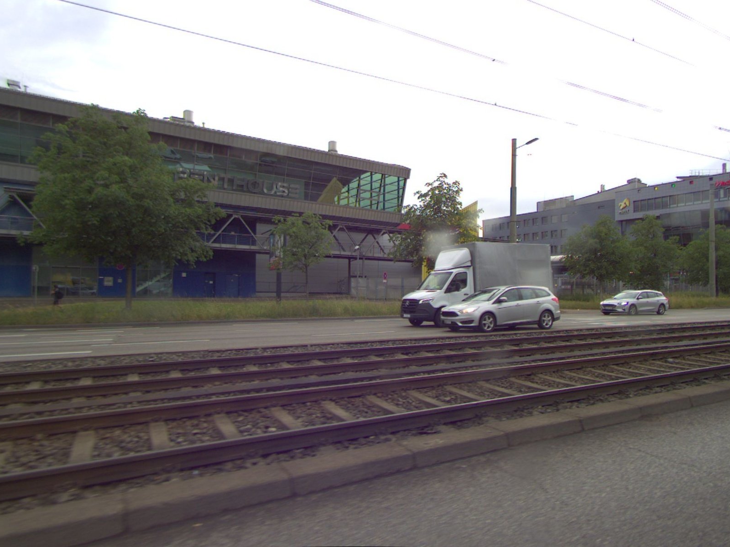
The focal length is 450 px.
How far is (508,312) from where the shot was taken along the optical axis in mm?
14719

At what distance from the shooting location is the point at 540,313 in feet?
50.7

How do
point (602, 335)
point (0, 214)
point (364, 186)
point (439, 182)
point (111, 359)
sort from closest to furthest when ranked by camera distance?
point (111, 359) < point (602, 335) < point (439, 182) < point (0, 214) < point (364, 186)

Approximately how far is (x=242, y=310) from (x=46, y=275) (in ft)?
77.3

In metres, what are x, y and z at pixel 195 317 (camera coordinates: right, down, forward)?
(-8.16, 2.03, 21.41)

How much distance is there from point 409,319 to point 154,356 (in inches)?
488

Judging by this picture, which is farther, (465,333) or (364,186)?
(364,186)

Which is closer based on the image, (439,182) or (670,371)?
(670,371)

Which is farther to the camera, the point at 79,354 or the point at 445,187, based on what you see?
the point at 445,187

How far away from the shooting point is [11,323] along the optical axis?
1885 centimetres

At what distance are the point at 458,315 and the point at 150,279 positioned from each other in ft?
112

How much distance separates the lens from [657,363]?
8319 millimetres

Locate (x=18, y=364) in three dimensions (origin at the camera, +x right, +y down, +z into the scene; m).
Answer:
(-5.82, 1.48, 7.45)

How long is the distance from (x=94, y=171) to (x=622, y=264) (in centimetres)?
3835

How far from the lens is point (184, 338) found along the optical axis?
11.9 metres

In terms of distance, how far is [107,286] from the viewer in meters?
38.4

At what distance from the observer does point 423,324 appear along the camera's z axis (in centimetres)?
1627

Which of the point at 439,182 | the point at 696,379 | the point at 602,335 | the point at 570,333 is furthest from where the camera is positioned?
the point at 439,182

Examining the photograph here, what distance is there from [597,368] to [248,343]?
22.0 ft

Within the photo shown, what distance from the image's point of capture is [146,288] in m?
40.1

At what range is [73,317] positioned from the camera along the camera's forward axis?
66.5 ft

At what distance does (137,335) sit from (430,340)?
8526mm

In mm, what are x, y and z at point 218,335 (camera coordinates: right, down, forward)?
(-4222, 1720, 12836)
